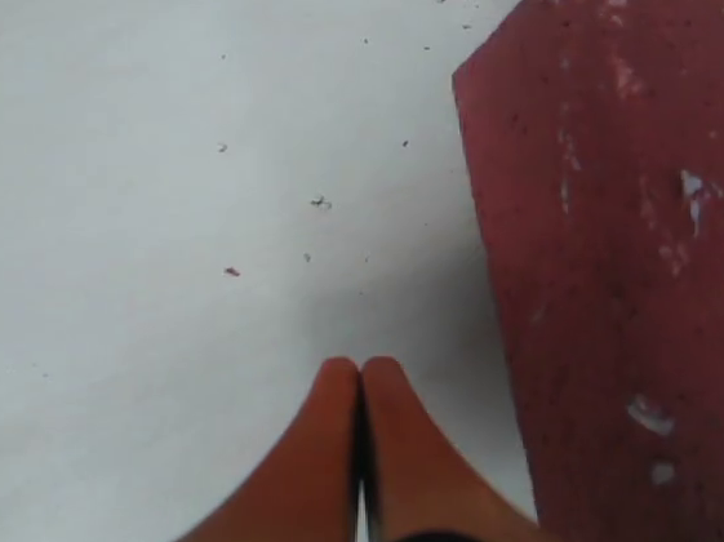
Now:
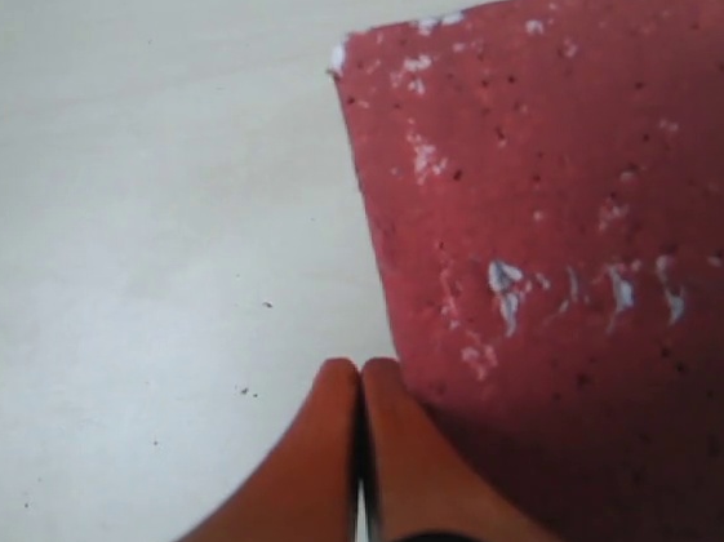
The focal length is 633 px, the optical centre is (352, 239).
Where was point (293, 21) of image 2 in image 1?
out of view
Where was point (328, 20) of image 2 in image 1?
out of view
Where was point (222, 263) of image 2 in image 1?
out of view
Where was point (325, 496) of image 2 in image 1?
on the gripper
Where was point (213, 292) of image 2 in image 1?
out of view
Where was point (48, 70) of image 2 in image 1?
out of view
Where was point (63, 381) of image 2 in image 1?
out of view
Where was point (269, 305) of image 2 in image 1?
out of view
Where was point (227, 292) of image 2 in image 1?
out of view
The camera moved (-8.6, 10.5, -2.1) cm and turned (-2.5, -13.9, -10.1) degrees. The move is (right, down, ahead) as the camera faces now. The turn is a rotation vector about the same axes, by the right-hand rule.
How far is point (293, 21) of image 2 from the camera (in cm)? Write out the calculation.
Same point in image 1: out of view, so can't triangulate
Depth by eye ≈ 21.5 cm
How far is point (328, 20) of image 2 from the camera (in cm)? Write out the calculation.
Same point in image 1: out of view, so can't triangulate
Depth by eye ≈ 21.5 cm
